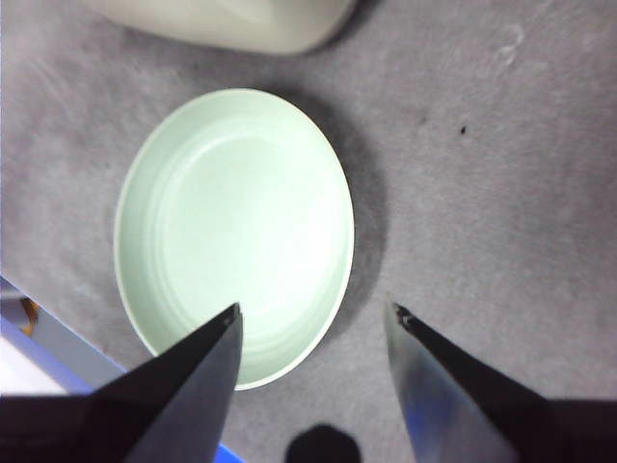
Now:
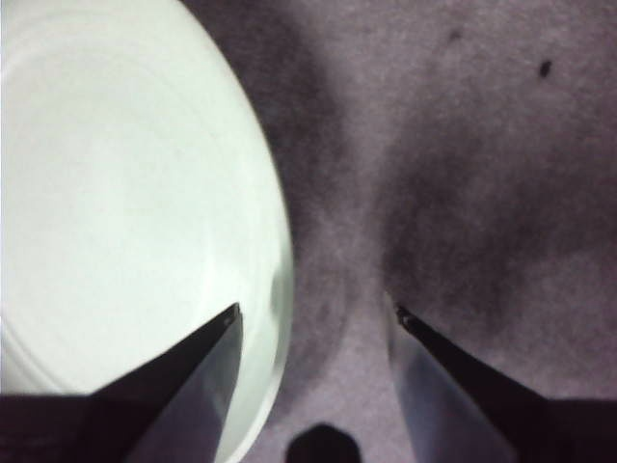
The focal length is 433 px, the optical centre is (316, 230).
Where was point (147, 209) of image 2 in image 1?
[271, 216]
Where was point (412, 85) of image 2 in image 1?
[406, 142]
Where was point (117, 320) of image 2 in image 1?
[247, 283]
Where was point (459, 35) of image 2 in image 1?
[425, 119]
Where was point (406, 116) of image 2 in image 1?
[404, 156]
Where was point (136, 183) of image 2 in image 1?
[266, 203]
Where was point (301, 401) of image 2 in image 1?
[355, 317]
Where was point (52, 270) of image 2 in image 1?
[210, 259]
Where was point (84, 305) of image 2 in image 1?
[227, 277]
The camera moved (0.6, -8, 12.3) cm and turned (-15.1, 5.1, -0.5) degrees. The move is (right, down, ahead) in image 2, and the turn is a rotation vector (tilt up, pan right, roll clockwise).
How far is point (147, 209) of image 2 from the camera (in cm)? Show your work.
Match in image 1: (271, 216)
Lens distortion: small
Without the rotation = (271, 216) rotated by (15.1, -5.1, 0.5) degrees = (229, 96)
Parallax in y = 96 - 209 = -113 px
Pixels from centre = 96 - 230 = -134 px
Depth = (focal length * move down - pixels from centre * move ahead) / parallax = (433 * (-8) - (-134) * 12.3) / (-113) = (-3464 - (-1648.2)) / (-113) = -1815.8 / (-113) = 16.1 cm
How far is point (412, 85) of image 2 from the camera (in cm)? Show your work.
Match in image 1: (406, 142)
Lens distortion: small
Without the rotation = (406, 142) rotated by (15.1, -5.1, 0.5) degrees = (374, 16)
Parallax in y = 16 - 85 = -69 px
Pixels from centre = 16 - 230 = -214 px
Depth = (focal length * move down - pixels from centre * move ahead) / parallax = (433 * (-8) - (-214) * 12.3) / (-69) = (-3464 - (-2632.2)) / (-69) = -831.8 / (-69) = 12.1 cm
